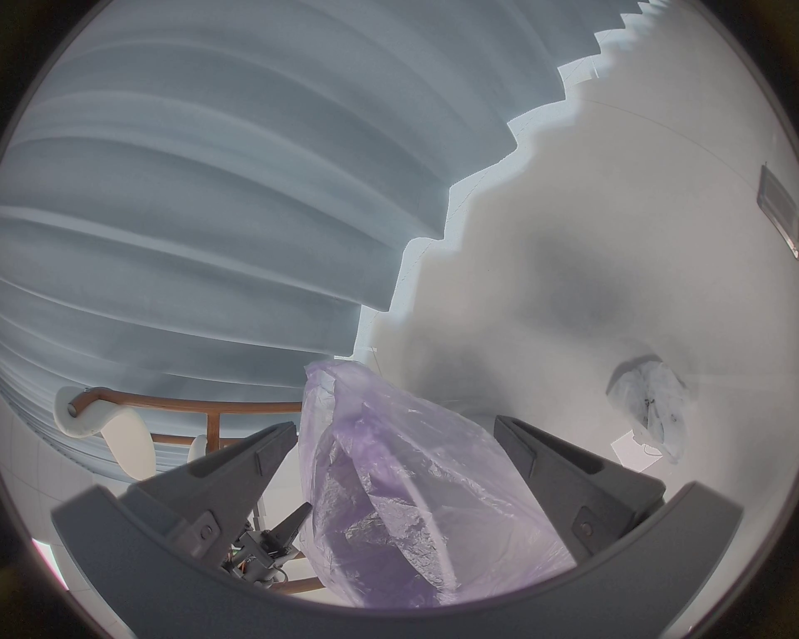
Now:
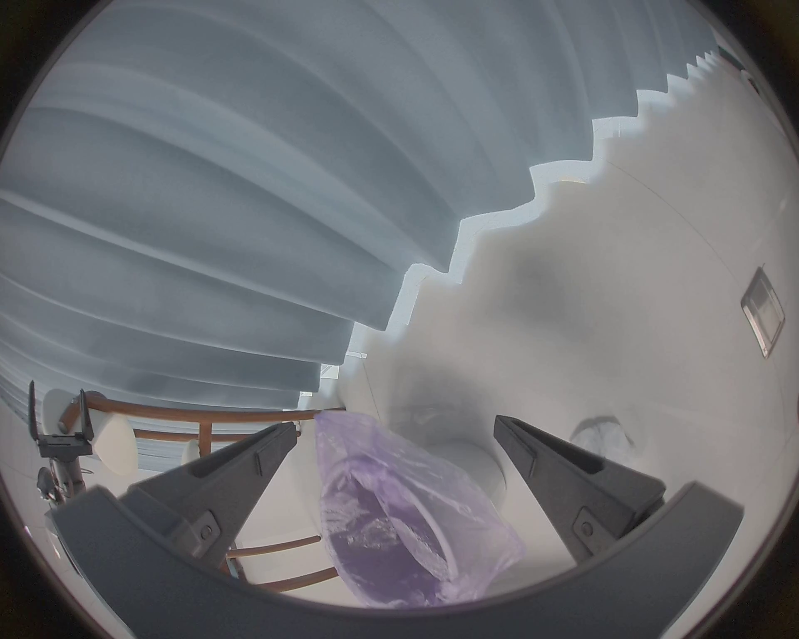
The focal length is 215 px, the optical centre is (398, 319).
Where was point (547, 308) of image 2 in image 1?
[552, 250]
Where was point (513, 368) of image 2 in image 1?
[526, 323]
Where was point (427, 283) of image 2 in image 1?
[427, 256]
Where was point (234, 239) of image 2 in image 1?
[228, 224]
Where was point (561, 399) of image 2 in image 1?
[588, 348]
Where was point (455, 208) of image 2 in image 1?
[442, 176]
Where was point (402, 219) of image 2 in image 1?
[382, 184]
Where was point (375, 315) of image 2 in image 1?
[376, 295]
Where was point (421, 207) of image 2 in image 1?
[403, 174]
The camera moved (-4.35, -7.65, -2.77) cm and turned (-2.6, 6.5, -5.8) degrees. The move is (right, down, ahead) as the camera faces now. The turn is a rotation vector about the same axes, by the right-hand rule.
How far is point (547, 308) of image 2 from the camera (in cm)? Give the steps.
Same point in image 1: (552, 250)
Lens distortion: too large to triangulate
Depth by eye ≈ 32.6 cm
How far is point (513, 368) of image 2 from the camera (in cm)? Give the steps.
Same point in image 1: (526, 323)
Lens distortion: too large to triangulate
Depth by eye ≈ 34.9 cm
